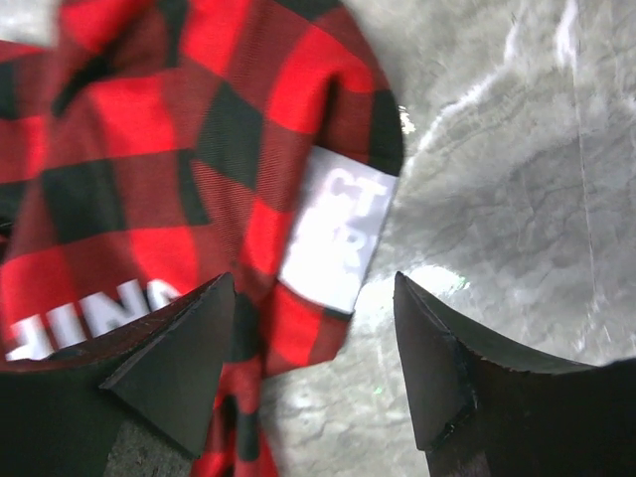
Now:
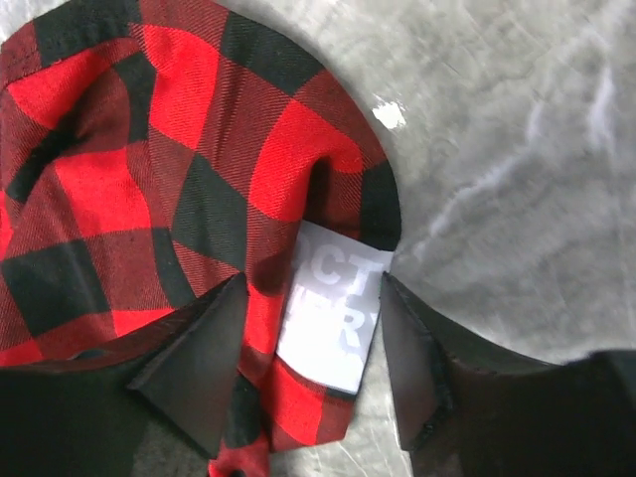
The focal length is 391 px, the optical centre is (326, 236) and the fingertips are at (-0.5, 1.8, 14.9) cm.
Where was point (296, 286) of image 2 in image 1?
[304, 209]
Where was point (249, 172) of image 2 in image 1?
[268, 98]
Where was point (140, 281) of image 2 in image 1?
[160, 201]
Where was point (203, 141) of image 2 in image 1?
[229, 67]
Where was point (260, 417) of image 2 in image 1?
[257, 341]
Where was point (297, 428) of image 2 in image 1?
[292, 350]
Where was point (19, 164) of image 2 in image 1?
[61, 83]
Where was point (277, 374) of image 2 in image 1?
[278, 297]
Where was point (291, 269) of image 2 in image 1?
[300, 192]
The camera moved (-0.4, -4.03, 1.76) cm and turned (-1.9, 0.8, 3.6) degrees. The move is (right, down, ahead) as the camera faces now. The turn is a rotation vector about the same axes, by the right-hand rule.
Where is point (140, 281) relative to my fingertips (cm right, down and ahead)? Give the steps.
Same point in image 1: (160, 201)
Lens distortion: small
With the camera's turn undone = (160, 201) rotated by (1.9, -0.8, -3.6) degrees = (151, 198)
Shift in y = 198 - 281 = -83 px
Pixels from centre = 198 - 236 = -38 px
Depth = (focal length * move down - pixels from centre * move ahead) / shift = (391 * (-4.03) - (-38) * 1.76) / (-83) = (-1575.73 - (-66.88)) / (-83) = -1508.85 / (-83) = 18.2 cm
Right of the camera = (x - centre x) * depth / focal length = (140 - 326) * 18.2 / 391 = -8.7 cm
Down from the camera = (y - centre y) * depth / focal length = (281 - 236) * 18.2 / 391 = 2.1 cm
Offset = (right, down, depth) - fingertips = (-8.7, 2.1, 18.2) - (-0.5, 1.8, 14.9) = (-8.2, 0.3, 3.3) cm
Between the fingers? no
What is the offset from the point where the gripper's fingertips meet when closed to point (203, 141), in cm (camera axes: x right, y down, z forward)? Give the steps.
Same point in image 1: (229, 67)
Lens distortion: small
With the camera's turn undone = (229, 67) rotated by (1.9, -0.8, -3.6) degrees = (211, 57)
Shift in y = 57 - 141 = -84 px
Pixels from centre = 57 - 236 = -179 px
Depth = (focal length * move down - pixels from centre * move ahead) / shift = (391 * (-4.03) - (-179) * 1.76) / (-84) = (-1575.73 - (-315.04)) / (-84) = -1260.69 / (-84) = 15.0 cm
Right of the camera = (x - centre x) * depth / focal length = (203 - 326) * 15.0 / 391 = -4.7 cm
Down from the camera = (y - centre y) * depth / focal length = (141 - 236) * 15.0 / 391 = -3.6 cm
Offset = (right, down, depth) - fingertips = (-4.7, -3.6, 15.0) - (-0.5, 1.8, 14.9) = (-4.2, -5.4, 0.1) cm
Between the fingers? no
